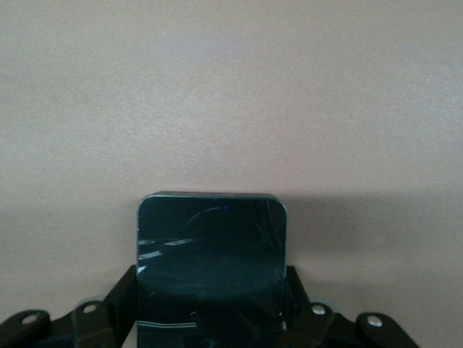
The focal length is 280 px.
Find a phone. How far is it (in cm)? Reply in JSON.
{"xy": [211, 249], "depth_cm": 13.6}
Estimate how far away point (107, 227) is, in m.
0.154
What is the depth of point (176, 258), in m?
0.136
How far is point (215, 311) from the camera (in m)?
0.136
